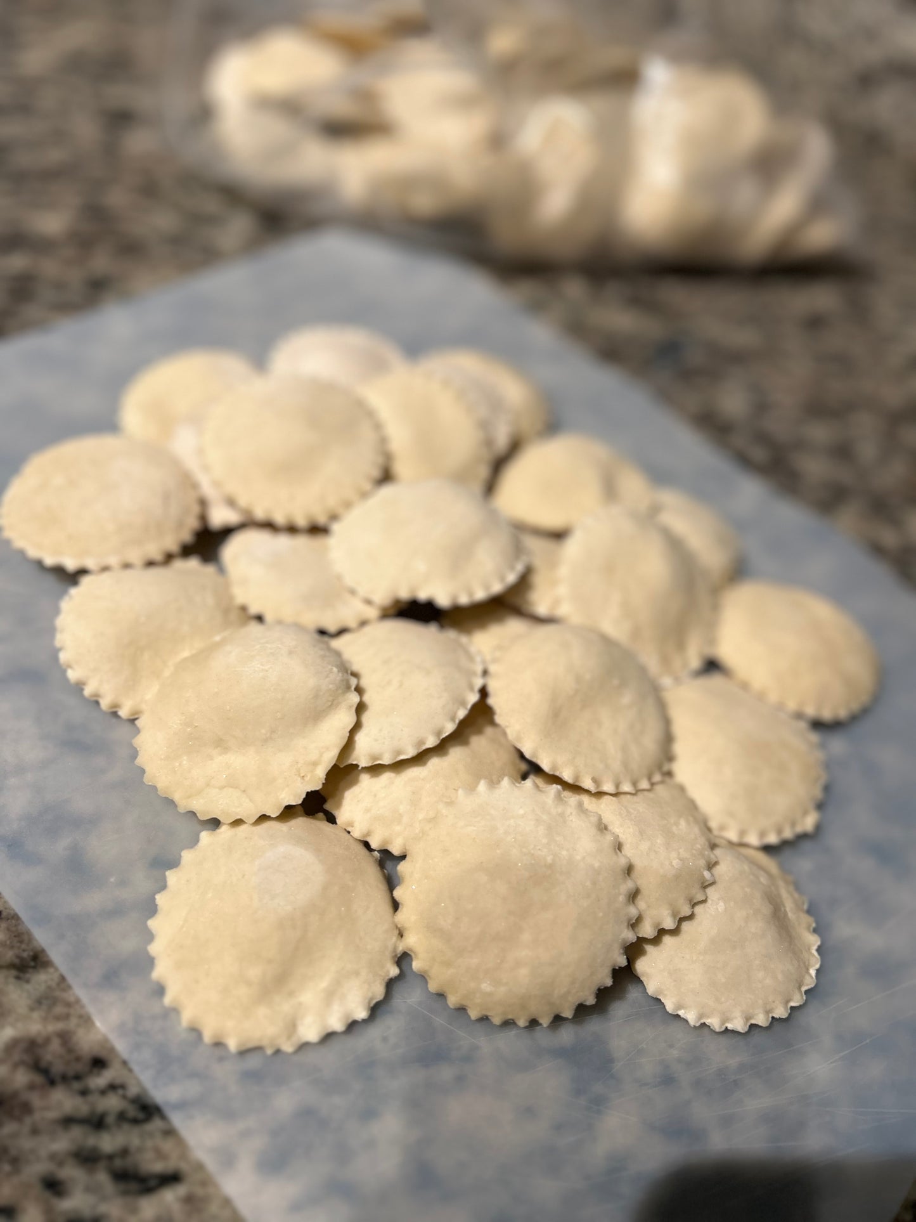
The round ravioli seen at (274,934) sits 0.386 meters from the camera.
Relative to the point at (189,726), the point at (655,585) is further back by 0.065 meters.
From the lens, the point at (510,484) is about 0.519 meters away.
